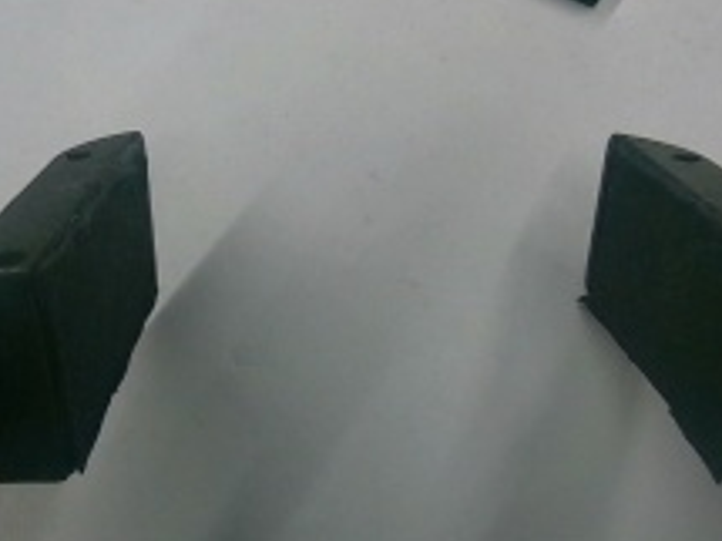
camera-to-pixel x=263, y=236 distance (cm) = 11.4
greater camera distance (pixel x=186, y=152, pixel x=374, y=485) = pixel x=186, y=152
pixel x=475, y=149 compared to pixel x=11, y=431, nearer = pixel x=11, y=431
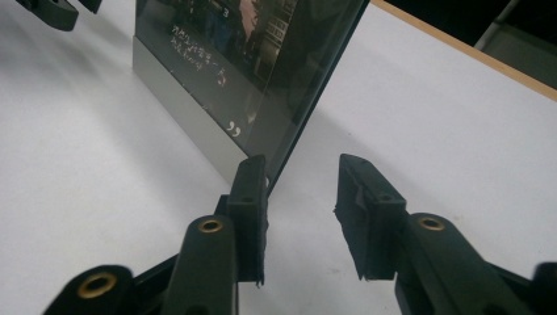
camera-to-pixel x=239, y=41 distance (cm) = 13.6
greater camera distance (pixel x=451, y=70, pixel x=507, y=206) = pixel x=451, y=70
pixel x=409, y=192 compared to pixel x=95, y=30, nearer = pixel x=409, y=192
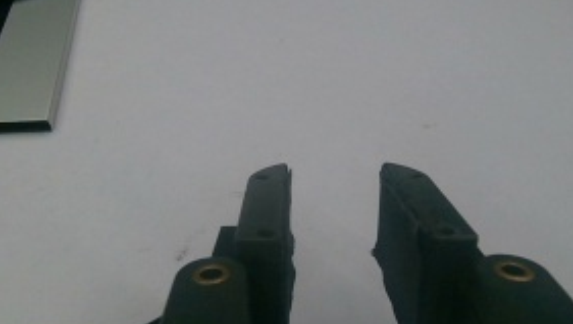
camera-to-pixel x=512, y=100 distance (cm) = 23.3
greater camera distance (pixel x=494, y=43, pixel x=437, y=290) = pixel x=494, y=43
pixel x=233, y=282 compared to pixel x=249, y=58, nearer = pixel x=233, y=282
